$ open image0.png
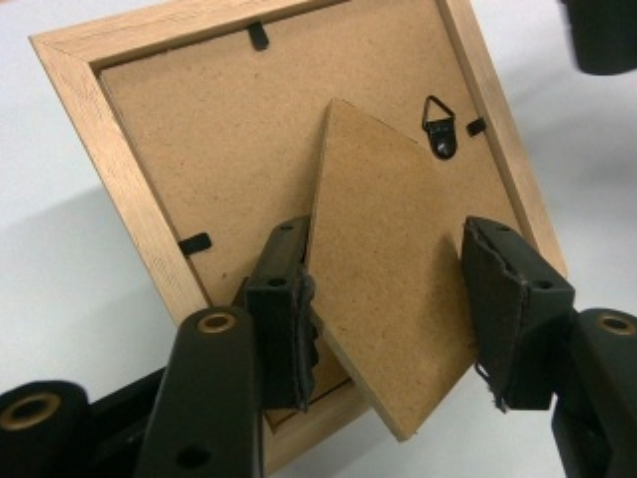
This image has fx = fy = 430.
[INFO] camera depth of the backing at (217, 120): 10.3 cm
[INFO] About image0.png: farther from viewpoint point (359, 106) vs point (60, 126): Point (60, 126)
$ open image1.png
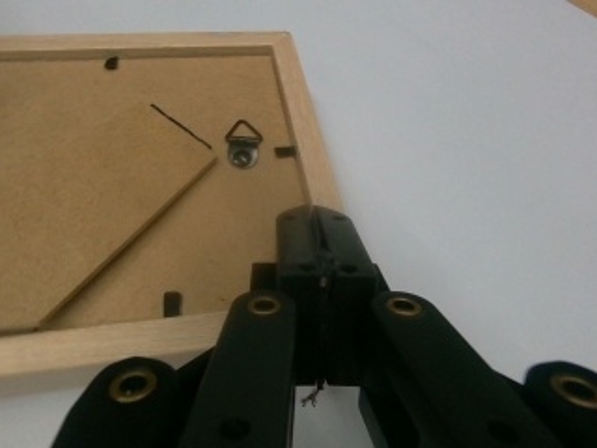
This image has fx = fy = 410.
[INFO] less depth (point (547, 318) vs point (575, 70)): Point (547, 318)
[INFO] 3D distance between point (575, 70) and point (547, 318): 15.6 cm
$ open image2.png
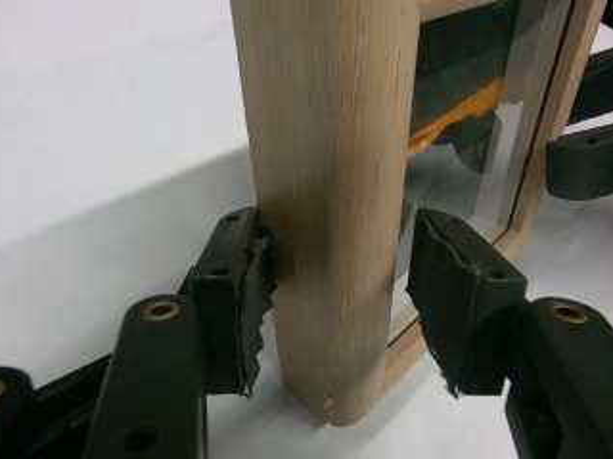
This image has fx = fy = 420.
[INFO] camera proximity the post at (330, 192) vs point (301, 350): The post at (330, 192)
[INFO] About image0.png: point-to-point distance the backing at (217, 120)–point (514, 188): 9.2 cm
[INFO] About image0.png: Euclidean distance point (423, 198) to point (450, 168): 3.2 cm
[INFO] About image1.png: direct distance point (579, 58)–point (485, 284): 16.8 cm
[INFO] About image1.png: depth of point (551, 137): 19.8 cm
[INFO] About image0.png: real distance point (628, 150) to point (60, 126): 27.7 cm
